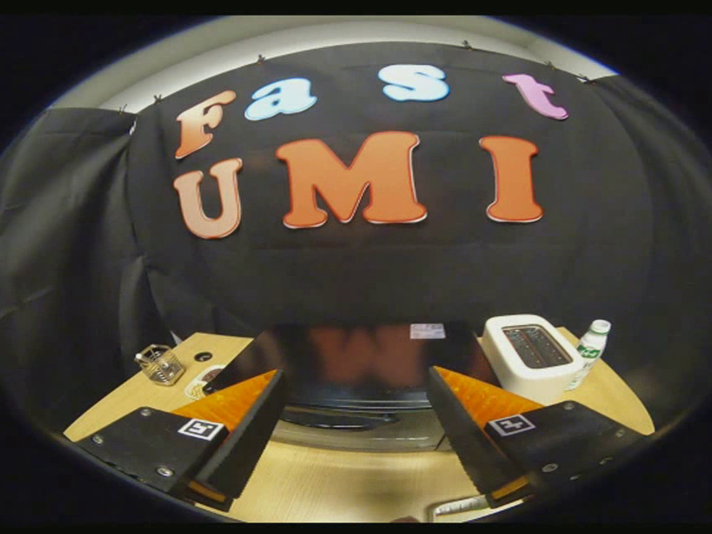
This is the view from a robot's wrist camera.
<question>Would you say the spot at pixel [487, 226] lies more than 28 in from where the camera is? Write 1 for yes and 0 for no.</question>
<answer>0</answer>
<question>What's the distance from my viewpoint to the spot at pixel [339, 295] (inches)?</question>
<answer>25.1</answer>
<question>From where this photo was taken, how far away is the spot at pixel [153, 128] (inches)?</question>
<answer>21.7</answer>
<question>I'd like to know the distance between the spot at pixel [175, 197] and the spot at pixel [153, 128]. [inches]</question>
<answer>12.3</answer>
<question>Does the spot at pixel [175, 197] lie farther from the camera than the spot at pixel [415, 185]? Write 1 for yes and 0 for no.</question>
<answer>1</answer>
